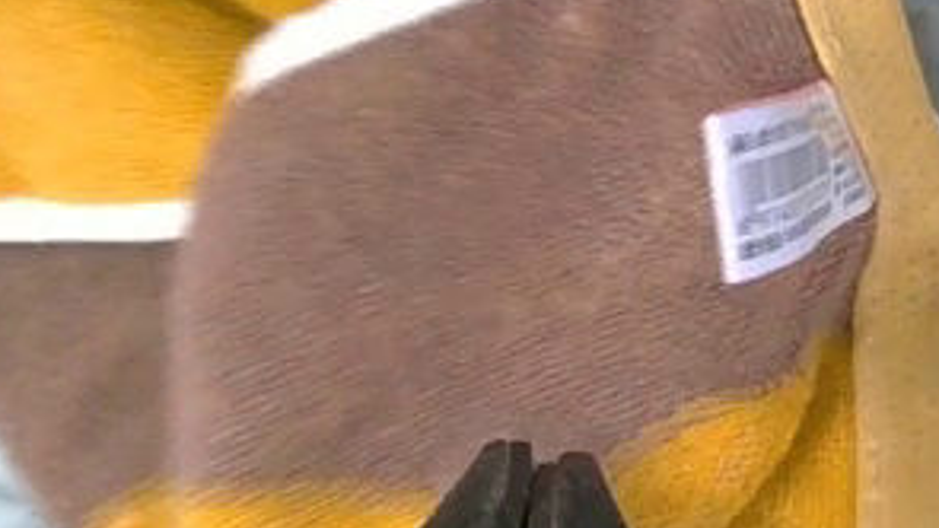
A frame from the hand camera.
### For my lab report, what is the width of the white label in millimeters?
20 mm

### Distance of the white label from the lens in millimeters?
179 mm

